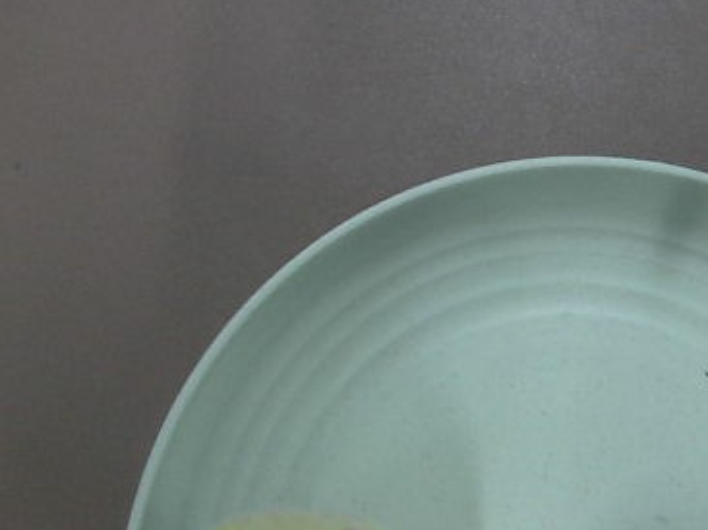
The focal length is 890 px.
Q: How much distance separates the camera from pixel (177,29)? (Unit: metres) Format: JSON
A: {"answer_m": 0.259}
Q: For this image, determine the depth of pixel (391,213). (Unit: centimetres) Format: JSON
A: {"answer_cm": 22.7}
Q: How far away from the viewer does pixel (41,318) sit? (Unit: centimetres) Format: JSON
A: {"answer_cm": 25.8}
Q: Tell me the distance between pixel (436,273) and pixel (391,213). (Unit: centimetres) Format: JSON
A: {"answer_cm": 2.3}
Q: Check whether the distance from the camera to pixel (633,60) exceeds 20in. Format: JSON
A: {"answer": false}
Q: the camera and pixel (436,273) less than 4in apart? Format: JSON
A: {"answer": false}
